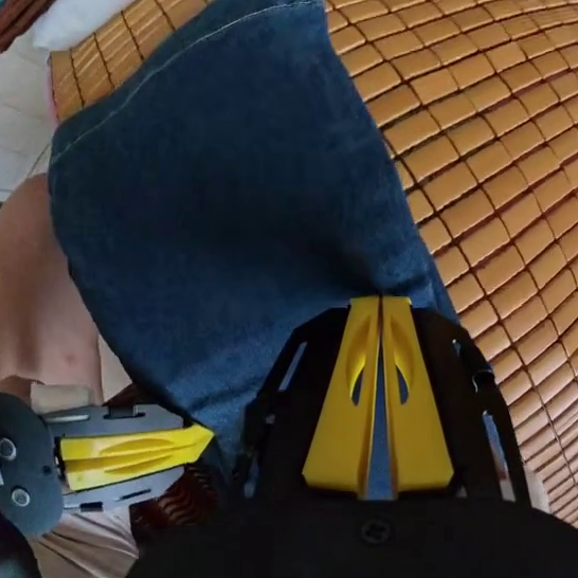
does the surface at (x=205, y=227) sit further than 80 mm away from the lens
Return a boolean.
True
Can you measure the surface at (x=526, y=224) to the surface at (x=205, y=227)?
That's roughly 232 mm.
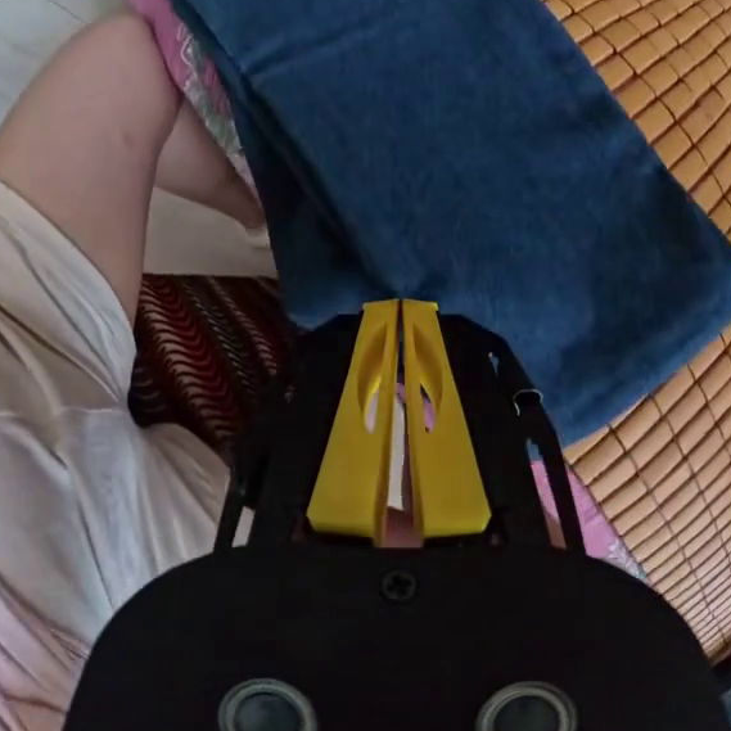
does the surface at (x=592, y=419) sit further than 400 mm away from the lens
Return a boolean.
False
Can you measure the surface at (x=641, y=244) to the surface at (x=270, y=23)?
That's roughly 317 mm.
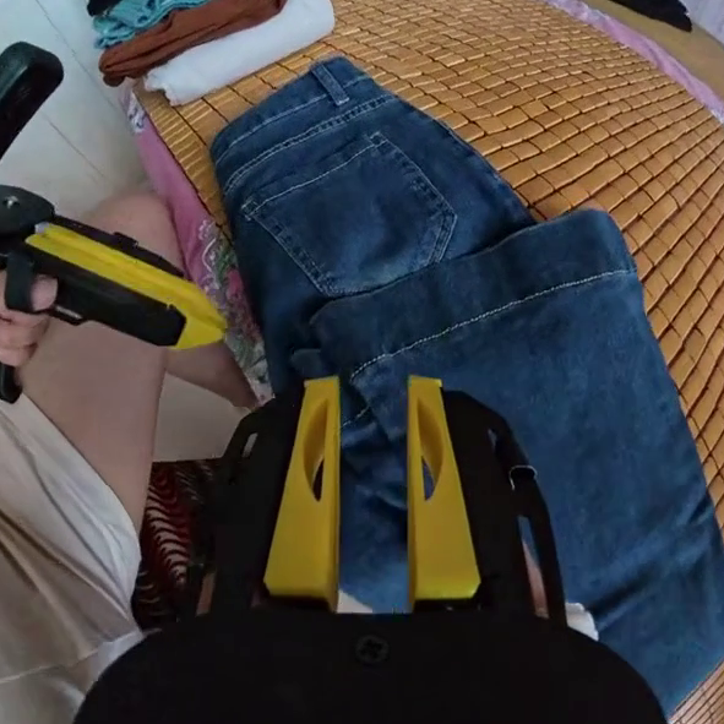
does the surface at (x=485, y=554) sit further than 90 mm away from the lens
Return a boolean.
False
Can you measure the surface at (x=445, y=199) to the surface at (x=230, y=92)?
That's roughly 394 mm.
